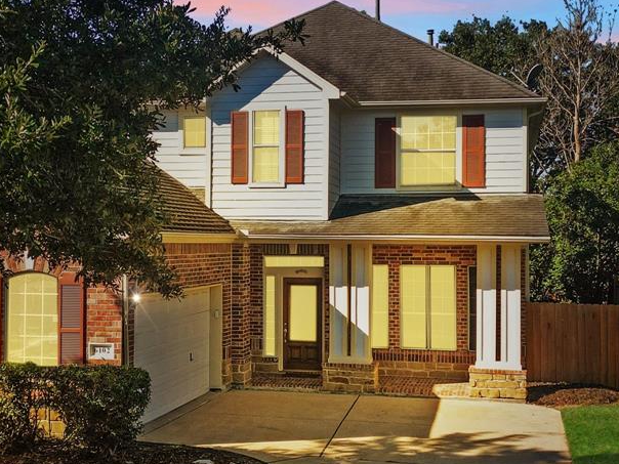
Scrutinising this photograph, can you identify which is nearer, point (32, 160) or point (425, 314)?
point (32, 160)

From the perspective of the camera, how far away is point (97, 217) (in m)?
8.00

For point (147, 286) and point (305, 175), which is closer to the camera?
point (147, 286)

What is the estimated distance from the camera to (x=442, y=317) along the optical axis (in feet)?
56.3

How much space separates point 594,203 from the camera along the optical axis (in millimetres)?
21858

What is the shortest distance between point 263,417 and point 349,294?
3810 mm

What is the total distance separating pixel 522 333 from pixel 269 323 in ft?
17.7

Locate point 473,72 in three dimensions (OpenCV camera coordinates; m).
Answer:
(3.79, -3.70, 18.21)

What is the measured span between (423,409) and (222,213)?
5.94 m

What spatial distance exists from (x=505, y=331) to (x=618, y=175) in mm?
9291

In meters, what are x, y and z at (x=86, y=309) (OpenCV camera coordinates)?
(-3.46, 1.21, 12.00)

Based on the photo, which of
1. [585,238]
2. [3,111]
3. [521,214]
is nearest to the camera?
[3,111]

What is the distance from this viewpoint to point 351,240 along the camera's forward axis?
624 inches

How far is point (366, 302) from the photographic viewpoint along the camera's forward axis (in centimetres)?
1649

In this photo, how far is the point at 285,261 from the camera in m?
17.4

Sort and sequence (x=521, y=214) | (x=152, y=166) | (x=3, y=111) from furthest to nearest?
(x=521, y=214), (x=152, y=166), (x=3, y=111)

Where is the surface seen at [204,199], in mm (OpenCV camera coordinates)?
(-2330, -727, 17238)

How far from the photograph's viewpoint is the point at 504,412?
1450 cm

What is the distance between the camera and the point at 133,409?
415 inches

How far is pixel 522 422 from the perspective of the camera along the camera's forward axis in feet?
44.9

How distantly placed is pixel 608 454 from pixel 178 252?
759cm

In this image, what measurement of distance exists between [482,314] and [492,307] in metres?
0.25

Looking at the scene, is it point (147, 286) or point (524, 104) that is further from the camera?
point (524, 104)
